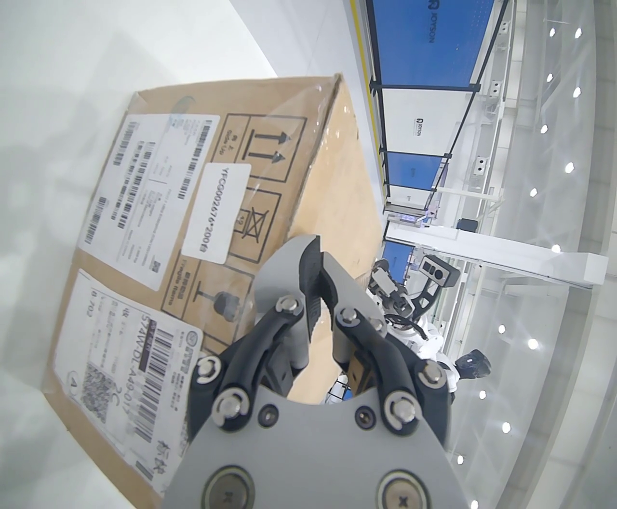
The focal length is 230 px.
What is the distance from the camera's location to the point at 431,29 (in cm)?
179.5

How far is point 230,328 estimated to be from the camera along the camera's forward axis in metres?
0.097

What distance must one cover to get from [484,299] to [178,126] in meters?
5.615

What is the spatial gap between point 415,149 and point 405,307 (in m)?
3.756

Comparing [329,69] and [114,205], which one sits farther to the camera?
[329,69]

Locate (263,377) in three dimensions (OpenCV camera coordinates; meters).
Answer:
(-0.016, 0.038, 0.070)

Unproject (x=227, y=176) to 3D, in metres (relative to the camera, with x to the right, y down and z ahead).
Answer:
(-0.044, -0.040, 0.115)

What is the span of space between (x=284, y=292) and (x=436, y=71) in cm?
302.4

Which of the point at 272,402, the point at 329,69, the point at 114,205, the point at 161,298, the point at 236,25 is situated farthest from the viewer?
the point at 329,69

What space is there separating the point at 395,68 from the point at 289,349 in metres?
3.074

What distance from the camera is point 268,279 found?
0.304 feet

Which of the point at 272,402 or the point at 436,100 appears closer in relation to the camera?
the point at 272,402

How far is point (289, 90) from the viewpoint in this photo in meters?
0.112

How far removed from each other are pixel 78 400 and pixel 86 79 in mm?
197

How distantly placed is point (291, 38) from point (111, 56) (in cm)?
149.2

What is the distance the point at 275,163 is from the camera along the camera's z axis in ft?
0.352

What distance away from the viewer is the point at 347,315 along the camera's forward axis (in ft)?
0.273

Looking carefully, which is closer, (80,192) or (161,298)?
(161,298)

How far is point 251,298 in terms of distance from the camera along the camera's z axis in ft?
0.319

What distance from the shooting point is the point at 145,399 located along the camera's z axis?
0.104 meters

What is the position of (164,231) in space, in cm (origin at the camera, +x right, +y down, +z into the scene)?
(-8.1, -1.2, 12.2)

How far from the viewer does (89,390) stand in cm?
11.9

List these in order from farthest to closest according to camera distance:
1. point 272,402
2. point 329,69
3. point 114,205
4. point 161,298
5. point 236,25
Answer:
point 329,69
point 236,25
point 114,205
point 161,298
point 272,402
